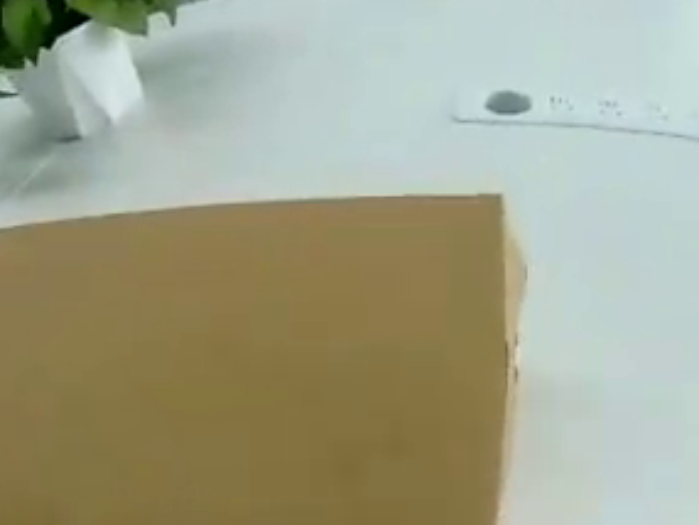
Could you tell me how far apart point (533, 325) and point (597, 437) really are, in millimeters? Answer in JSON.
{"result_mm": 67}

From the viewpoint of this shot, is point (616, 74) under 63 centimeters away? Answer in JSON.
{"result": true}

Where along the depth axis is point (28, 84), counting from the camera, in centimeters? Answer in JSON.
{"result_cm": 48.5}

